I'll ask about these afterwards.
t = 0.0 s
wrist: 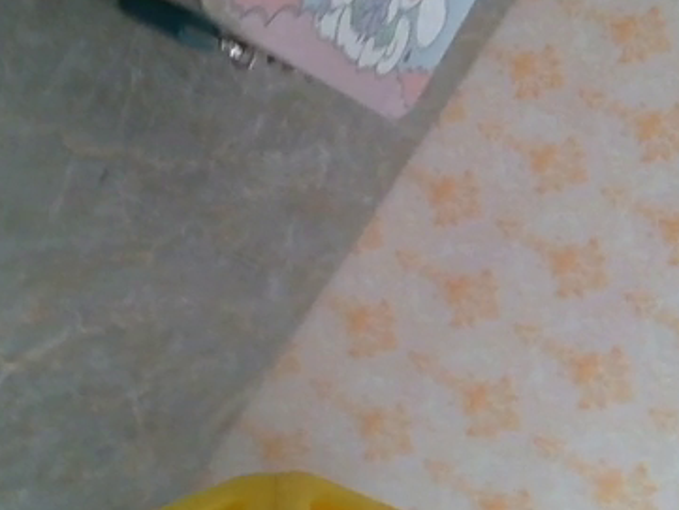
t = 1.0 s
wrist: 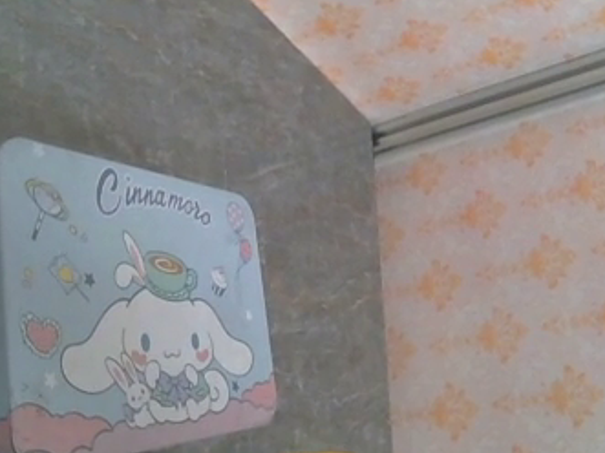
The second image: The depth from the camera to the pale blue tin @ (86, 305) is 29 centimeters.
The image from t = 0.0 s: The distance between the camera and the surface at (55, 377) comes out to 32 centimeters.
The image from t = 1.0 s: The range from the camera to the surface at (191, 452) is 44 centimeters.
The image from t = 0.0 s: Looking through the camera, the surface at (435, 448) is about 66 centimeters away.
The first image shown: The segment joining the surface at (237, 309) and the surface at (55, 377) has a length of 16 centimeters.
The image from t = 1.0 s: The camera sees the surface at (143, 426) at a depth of 31 centimeters.
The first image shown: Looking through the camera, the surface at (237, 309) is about 47 centimeters away.
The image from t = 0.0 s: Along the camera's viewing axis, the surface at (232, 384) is 55 centimeters out.
